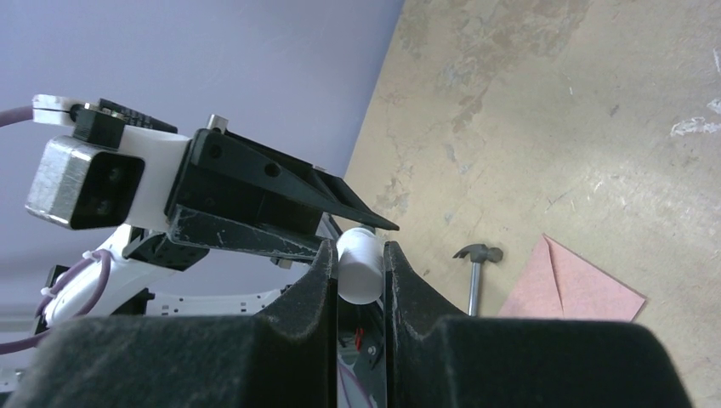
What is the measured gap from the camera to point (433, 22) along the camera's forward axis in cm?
60.4

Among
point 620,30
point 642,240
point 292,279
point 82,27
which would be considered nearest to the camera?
point 642,240

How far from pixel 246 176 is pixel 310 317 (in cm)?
14.8

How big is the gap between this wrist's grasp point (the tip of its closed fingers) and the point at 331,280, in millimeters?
35

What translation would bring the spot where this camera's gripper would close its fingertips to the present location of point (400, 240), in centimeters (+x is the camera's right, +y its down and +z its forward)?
(5.7, 2.6, 45.7)

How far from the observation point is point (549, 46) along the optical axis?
40.8cm

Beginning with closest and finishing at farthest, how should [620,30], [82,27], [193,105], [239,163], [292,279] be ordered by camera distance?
[239,163] < [620,30] < [82,27] < [193,105] < [292,279]

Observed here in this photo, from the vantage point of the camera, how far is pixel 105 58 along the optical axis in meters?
0.592

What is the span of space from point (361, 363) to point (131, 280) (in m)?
0.410

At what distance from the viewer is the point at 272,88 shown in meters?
0.717

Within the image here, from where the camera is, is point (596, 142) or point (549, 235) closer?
point (596, 142)

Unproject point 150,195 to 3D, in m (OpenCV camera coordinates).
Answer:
(-0.127, -0.008, 0.215)

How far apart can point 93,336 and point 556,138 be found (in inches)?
16.86

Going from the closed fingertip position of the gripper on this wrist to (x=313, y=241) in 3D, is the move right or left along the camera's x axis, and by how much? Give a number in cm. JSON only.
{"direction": "left", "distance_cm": 3.0}

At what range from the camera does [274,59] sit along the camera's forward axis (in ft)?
2.272

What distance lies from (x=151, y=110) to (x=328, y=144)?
34.2cm

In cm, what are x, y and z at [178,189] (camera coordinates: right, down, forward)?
(-11.0, -1.2, 21.3)

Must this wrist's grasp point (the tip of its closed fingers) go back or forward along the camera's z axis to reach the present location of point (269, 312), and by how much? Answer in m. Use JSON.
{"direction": "back", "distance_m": 0.063}

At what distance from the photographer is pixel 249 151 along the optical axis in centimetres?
21.2

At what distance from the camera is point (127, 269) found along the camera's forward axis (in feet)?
1.151

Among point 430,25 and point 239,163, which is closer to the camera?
point 239,163

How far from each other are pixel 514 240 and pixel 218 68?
1.901 ft

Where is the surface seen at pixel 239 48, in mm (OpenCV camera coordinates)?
(-231, -290, 661)

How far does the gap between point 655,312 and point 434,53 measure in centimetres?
46.1

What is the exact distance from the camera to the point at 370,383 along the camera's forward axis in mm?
613

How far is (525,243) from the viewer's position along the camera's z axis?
1.327 ft

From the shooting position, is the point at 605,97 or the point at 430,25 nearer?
the point at 605,97
